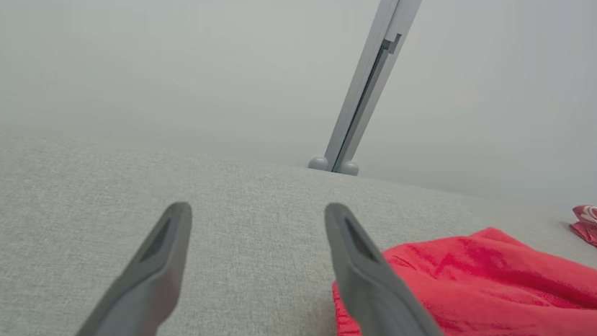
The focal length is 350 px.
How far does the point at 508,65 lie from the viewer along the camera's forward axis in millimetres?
706

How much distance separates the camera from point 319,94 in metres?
0.688

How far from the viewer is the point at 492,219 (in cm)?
43.7

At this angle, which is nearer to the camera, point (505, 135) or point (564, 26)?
point (564, 26)

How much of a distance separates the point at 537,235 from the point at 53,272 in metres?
0.492

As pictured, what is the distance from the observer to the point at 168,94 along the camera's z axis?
2.126ft

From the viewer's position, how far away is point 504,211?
46.8cm

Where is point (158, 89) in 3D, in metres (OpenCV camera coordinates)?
(-0.257, -0.145, 0.642)

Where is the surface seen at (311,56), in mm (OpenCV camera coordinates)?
(23, -200, 650)

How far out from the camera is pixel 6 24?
1.816 feet

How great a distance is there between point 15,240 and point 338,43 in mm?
566

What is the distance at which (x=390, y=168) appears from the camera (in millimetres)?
803

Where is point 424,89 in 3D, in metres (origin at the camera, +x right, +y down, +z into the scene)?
(0.243, -0.153, 0.714)

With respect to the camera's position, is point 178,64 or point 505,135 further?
point 505,135

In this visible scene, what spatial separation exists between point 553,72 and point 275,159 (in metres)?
0.569

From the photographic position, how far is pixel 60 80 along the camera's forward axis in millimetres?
610

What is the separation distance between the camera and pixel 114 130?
2.185 ft

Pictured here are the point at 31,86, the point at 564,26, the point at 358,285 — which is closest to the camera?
the point at 358,285

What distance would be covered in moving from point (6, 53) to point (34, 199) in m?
0.482

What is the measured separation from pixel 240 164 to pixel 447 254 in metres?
0.239

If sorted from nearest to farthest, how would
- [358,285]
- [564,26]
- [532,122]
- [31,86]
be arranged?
[358,285]
[31,86]
[564,26]
[532,122]

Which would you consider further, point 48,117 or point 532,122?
point 532,122

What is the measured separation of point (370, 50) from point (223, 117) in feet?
0.974
